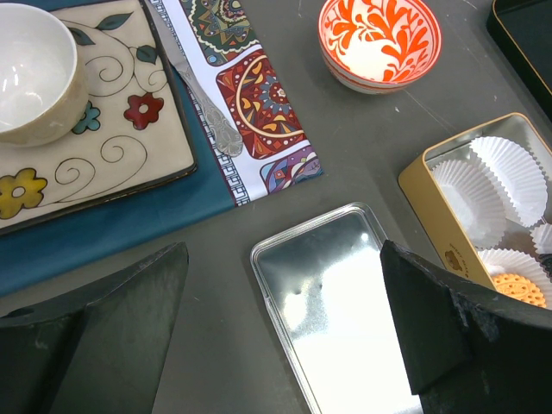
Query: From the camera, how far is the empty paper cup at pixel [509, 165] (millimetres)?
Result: 314 millimetres from the camera.
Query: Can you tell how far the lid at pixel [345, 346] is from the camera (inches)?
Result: That's 11.0 inches.
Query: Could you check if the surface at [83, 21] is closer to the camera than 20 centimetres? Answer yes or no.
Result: No
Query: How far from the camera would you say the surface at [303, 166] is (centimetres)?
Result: Maybe 31.6 centimetres.
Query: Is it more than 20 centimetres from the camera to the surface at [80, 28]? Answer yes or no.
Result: Yes
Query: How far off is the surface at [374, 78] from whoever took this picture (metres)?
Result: 0.342 metres from the camera.
